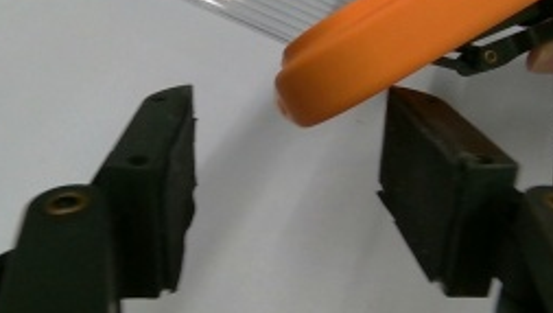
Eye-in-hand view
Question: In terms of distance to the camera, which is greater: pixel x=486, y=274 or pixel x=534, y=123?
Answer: pixel x=534, y=123

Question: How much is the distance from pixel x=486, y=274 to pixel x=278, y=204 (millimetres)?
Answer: 179mm

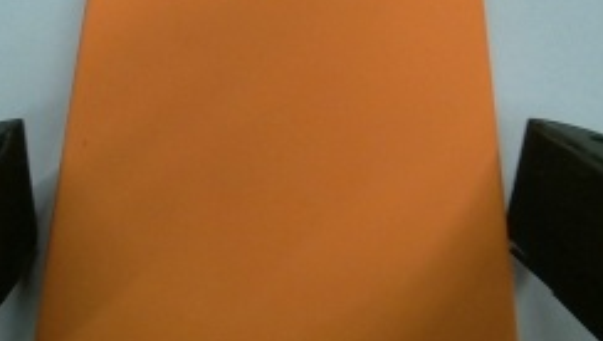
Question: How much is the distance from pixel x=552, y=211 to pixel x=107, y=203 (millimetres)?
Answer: 68mm

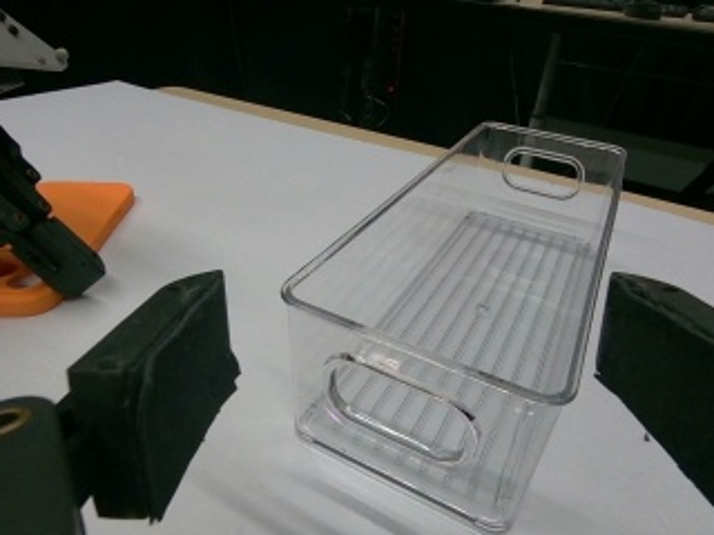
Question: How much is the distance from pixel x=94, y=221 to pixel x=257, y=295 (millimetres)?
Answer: 130mm

